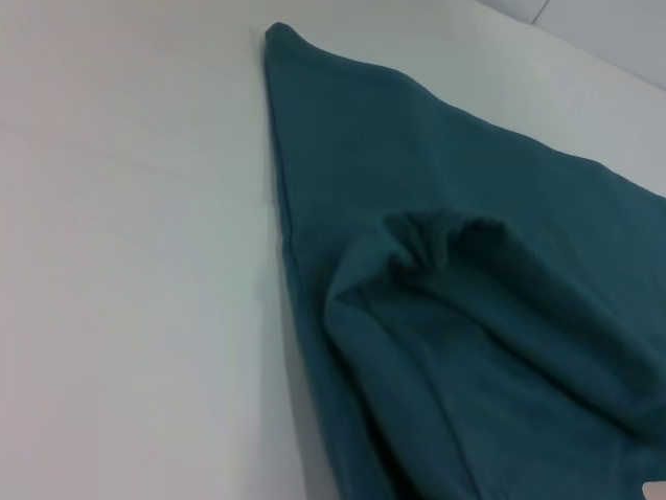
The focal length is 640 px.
[request] distance from camera to the spot at (581, 235)?
[reply] Around 46.0 cm.
[request] distance from camera to the spot at (590, 345)?
[reply] Around 33.9 cm.
[request] distance from camera to the spot at (28, 252)?
[reply] Around 23.0 cm.
[request] distance from camera to the spot at (637, 283)?
[reply] Around 44.4 cm.
[request] distance from camera to the spot at (515, 21)?
[reply] Around 83.8 cm.
[request] distance from camera to the spot at (549, 125)?
[reply] Around 60.8 cm.
[request] Give me the range from the camera to the spot at (215, 437).
[reply] Looks like 21.2 cm.
